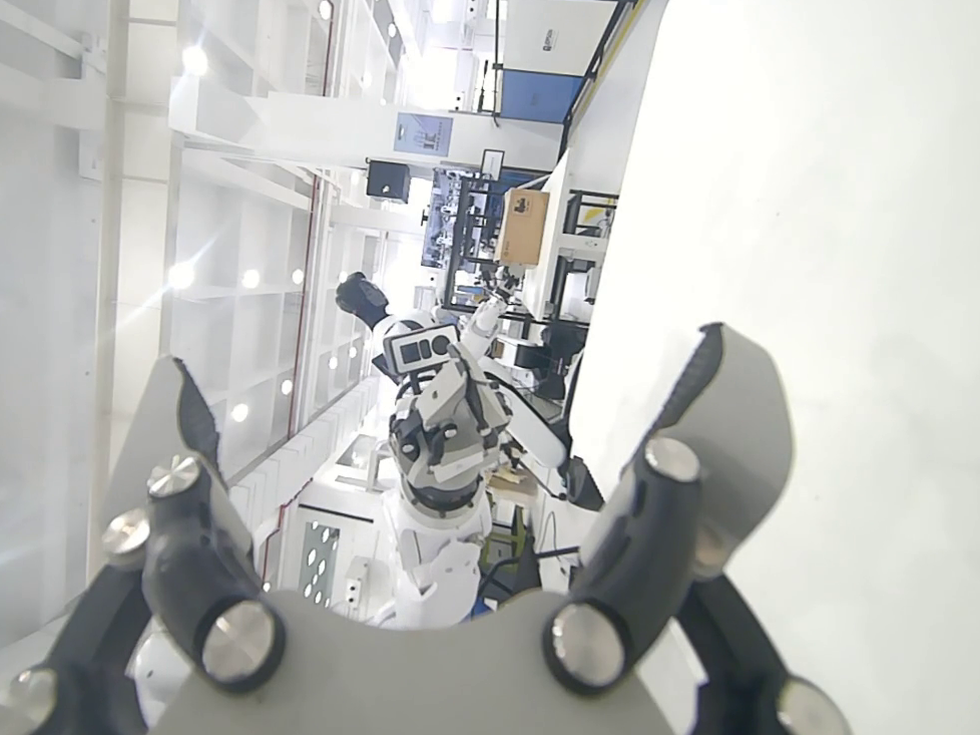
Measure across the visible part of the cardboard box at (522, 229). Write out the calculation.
Physical size ≈ 27.4 cm
Edges: (517, 264), (528, 189)
Size in pixels = √((528 − 517)² + (264 − 189)²) = 76 px
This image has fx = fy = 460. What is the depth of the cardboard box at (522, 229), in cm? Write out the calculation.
Depth = focal length × physical size ÷ size in pixels = 460 × 27.4 ÷ 76 = 165.8 cm
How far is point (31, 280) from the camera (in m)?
3.519
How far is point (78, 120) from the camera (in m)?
3.654
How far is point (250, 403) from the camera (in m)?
5.608
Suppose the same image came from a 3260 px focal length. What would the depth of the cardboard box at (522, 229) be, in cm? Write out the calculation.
Depth = focal length × physical size ÷ size in pixels = 3260 × 27.4 ÷ 76 = 1175.3 cm
